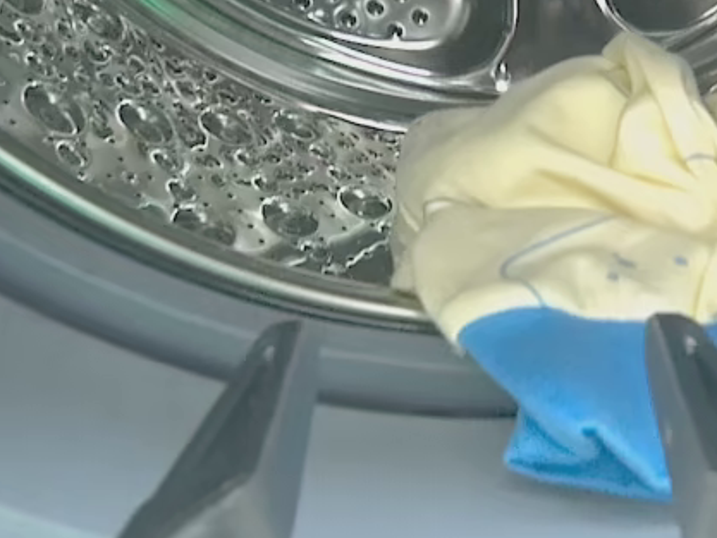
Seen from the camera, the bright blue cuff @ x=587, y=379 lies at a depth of 15.8 centimeters.
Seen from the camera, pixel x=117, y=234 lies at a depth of 19.8 centimeters.
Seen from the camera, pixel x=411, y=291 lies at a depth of 20.7 centimeters.
